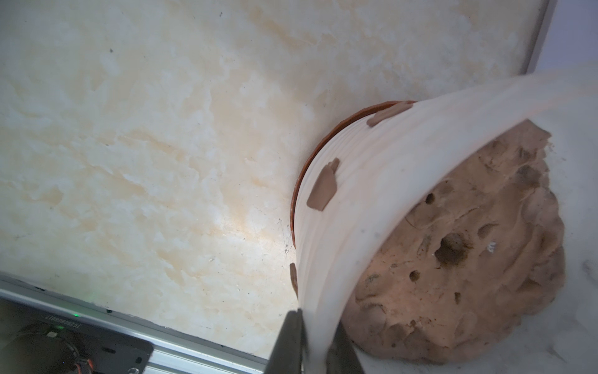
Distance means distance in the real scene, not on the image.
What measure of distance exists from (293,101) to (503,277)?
20.8 cm

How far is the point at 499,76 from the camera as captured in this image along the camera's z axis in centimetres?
21.5

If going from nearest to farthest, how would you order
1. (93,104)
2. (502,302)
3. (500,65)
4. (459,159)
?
(459,159)
(502,302)
(93,104)
(500,65)

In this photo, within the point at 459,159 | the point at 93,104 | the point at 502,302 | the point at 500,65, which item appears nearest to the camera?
the point at 459,159

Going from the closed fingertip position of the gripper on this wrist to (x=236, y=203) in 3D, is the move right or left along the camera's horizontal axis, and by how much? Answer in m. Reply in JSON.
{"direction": "left", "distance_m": 0.074}

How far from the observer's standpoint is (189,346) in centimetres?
28.2

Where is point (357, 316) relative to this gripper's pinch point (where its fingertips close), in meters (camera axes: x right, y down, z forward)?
(0.033, 0.021, 0.039)

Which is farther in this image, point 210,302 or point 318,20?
point 210,302

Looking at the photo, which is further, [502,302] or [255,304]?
[255,304]

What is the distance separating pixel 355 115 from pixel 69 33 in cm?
24.0

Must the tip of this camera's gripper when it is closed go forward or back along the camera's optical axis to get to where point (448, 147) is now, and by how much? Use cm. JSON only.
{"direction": "back", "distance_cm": 3.5}

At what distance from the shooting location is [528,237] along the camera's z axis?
0.137 metres

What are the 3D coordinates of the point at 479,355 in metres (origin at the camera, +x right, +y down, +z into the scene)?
(0.132, 0.113, 0.158)

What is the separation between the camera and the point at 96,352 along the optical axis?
258 millimetres

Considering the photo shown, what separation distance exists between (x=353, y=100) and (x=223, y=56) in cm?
12.4

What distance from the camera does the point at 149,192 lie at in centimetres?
21.2

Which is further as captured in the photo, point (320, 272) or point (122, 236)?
point (122, 236)

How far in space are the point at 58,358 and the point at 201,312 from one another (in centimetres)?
14.3

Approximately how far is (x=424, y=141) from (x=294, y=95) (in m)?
0.158

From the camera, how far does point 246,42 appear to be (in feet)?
0.596

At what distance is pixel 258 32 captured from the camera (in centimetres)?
18.0

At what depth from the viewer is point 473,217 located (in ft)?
0.422

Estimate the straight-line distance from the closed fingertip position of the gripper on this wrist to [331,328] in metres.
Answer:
0.031

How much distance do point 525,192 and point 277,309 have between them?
269 millimetres

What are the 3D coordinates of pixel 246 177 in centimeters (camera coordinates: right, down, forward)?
(-6.1, -1.7, 21.7)

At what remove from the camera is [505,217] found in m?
0.131

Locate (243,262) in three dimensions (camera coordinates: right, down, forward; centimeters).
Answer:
(-7.4, 7.5, 24.9)
